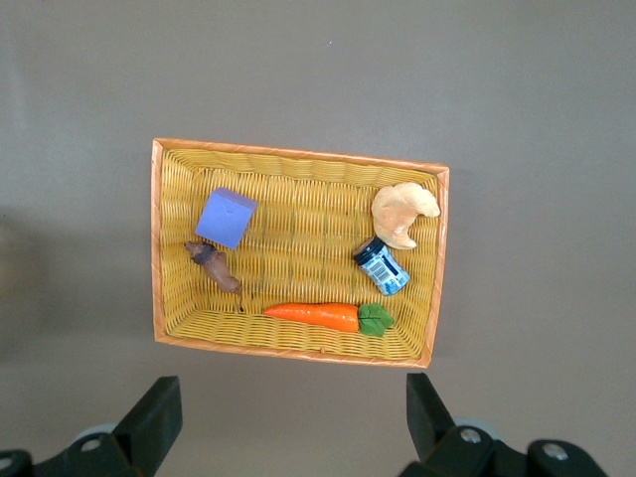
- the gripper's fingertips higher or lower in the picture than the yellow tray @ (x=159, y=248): lower
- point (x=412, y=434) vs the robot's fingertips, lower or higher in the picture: lower
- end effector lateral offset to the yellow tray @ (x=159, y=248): left by 7.9 in
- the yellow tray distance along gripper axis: 14.0 in
